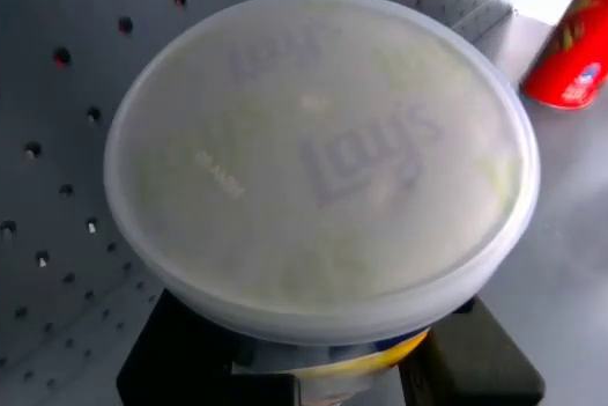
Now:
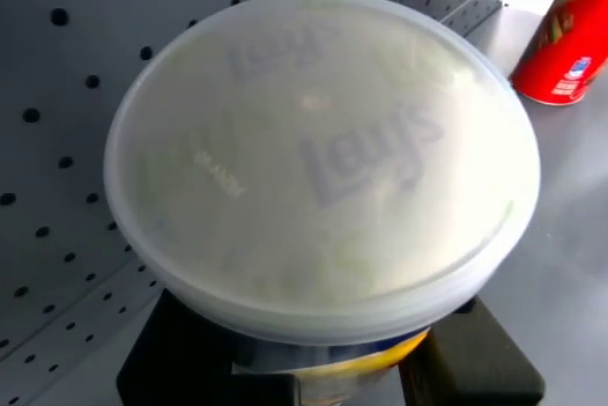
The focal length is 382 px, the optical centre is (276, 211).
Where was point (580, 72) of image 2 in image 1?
[589, 77]
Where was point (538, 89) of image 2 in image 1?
[548, 94]
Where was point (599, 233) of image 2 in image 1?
[605, 234]
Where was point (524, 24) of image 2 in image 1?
[534, 31]
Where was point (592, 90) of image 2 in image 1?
[600, 96]
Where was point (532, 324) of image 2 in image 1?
[540, 320]
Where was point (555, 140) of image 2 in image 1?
[563, 144]
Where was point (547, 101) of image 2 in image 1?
[557, 105]
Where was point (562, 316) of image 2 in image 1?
[569, 313]
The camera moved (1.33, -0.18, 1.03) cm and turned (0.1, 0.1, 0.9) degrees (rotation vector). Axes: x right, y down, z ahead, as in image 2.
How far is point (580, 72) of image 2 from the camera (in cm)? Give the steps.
In image 1: (589, 77)
Lens distortion: small
With the camera's turn undone = (589, 77) rotated by (-0.1, -0.1, -0.9) degrees = (586, 73)
Shift in x = 586 - 580 = 6 px, too small to triangulate
Depth ≈ 31.8 cm
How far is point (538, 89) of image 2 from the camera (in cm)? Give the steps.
In image 1: (548, 94)
Lens distortion: small
With the camera's turn undone = (548, 94) rotated by (-0.1, -0.1, -0.9) degrees = (545, 91)
Shift in x = 545 - 538 = 7 px, too small to triangulate
Depth ≈ 34.3 cm
